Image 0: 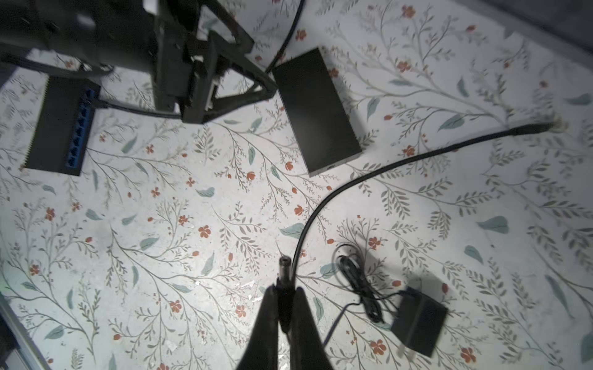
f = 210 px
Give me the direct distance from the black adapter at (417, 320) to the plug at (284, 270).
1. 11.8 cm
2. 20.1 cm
2
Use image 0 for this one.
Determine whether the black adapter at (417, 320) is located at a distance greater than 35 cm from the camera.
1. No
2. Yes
1
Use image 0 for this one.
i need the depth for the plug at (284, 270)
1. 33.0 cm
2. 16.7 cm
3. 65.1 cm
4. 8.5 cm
4
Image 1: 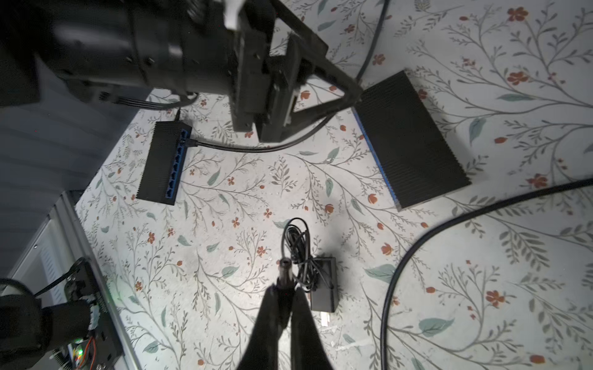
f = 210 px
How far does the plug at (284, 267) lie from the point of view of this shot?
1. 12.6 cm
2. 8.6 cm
2
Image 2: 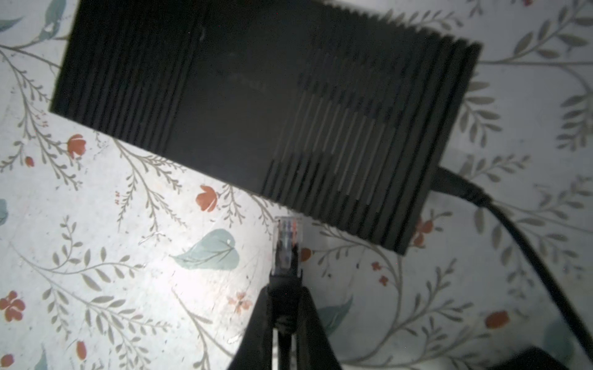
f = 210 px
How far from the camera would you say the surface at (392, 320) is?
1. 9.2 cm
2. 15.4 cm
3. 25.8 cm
1
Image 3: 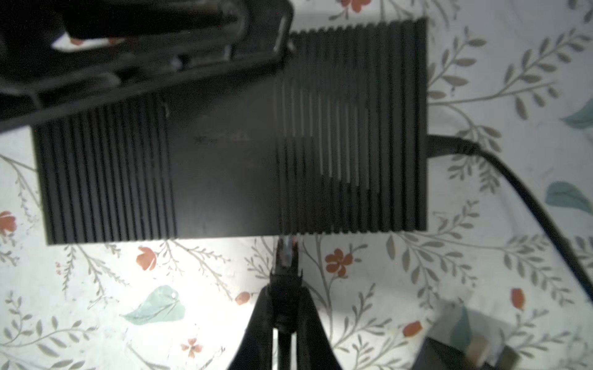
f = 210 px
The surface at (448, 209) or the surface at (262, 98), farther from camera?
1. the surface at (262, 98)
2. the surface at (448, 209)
2
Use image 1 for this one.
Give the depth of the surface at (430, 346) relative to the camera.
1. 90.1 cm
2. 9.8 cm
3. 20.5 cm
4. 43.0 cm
3
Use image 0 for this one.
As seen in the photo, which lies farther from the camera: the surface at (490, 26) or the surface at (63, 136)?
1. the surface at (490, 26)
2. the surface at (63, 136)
2
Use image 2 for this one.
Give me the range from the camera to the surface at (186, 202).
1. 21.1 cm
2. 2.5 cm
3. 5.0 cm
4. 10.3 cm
4
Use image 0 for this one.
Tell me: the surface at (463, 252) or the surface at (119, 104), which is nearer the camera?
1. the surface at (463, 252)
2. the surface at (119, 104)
1
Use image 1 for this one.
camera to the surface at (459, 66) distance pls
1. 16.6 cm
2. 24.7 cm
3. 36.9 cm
2
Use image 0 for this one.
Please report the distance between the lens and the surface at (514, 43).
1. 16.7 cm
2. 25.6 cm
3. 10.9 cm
2
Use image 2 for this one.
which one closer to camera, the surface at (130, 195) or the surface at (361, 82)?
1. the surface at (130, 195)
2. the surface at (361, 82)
2
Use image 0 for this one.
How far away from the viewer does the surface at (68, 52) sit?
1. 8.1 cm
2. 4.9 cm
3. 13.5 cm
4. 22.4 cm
3
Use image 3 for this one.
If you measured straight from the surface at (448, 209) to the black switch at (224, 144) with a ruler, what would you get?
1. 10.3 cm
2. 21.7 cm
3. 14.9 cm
1
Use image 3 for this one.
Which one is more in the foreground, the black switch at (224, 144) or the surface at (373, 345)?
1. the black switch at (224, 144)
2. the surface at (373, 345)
1
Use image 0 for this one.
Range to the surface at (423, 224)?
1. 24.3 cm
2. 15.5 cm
1
